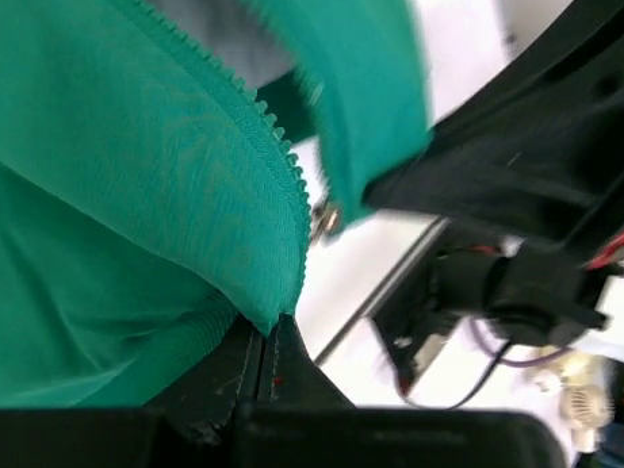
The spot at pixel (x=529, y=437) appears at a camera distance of three centimetres.
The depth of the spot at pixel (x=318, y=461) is three centimetres.
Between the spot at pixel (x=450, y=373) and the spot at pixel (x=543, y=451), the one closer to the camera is the spot at pixel (x=543, y=451).
